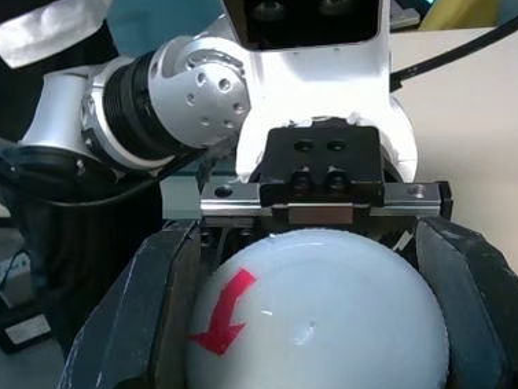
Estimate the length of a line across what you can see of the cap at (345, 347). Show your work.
Real size: about 4.9 cm
Edge pixels: (190, 333), (448, 357)
Apparent size = sqrt((448 - 190)^2 + (357 - 333)^2) = 259 px
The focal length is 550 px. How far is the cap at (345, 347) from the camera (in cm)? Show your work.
Depth = focal length * real size / apparent size = 550 * 4.9 / 259 = 10.4 cm
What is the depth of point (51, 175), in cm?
33.4
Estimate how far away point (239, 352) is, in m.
0.10
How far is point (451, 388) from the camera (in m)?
0.10
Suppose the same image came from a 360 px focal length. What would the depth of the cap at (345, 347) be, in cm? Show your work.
Depth = focal length * real size / apparent size = 360 * 4.9 / 259 = 6.8 cm
